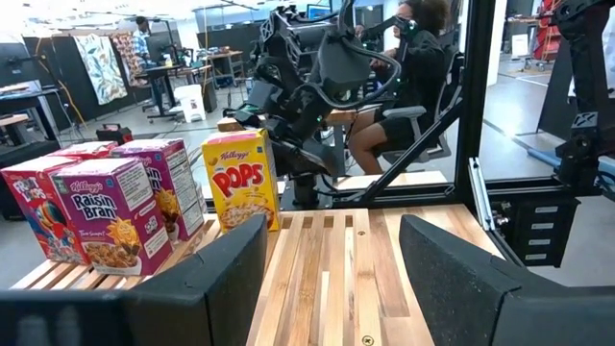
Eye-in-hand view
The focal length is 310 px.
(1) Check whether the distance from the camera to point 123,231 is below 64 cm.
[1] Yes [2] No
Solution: [1] Yes
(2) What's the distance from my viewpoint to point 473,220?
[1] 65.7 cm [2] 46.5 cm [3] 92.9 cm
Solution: [1] 65.7 cm
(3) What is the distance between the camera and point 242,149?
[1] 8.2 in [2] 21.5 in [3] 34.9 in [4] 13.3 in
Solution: [4] 13.3 in
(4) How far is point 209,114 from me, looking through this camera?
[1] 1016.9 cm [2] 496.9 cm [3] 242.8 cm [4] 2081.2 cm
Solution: [2] 496.9 cm
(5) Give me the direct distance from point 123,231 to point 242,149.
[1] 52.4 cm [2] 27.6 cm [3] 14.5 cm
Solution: [3] 14.5 cm
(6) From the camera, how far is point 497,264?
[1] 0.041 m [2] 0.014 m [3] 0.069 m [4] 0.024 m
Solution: [3] 0.069 m
